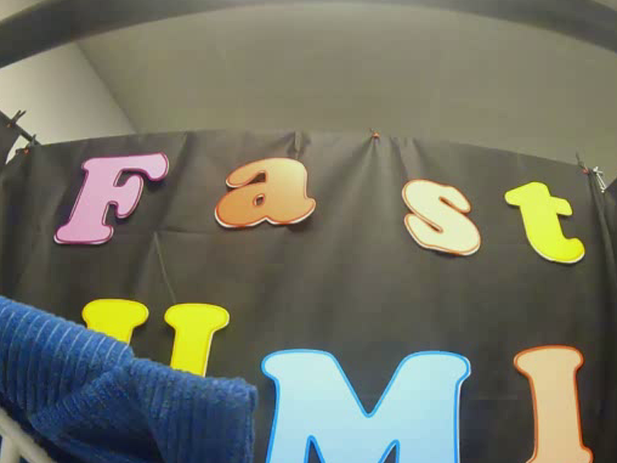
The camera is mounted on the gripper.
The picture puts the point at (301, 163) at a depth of 36.7 inches.
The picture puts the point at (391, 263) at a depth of 28.4 inches.
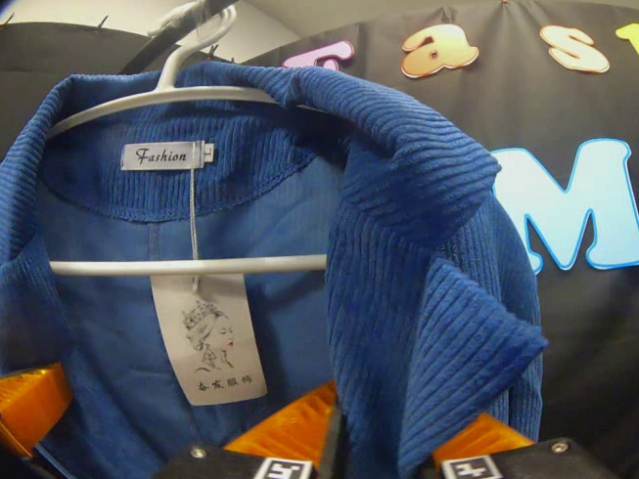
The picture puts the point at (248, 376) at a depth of 5.8 inches.
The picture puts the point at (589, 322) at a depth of 16.0 inches.
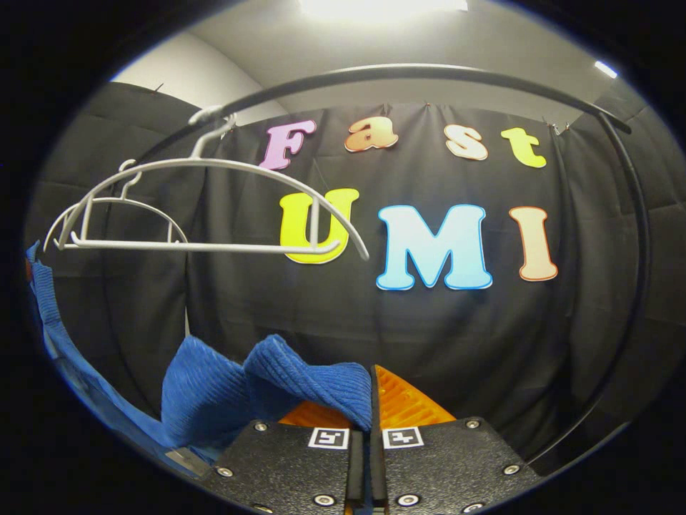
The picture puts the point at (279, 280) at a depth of 29.5 inches.
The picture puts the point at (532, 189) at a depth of 23.0 inches.
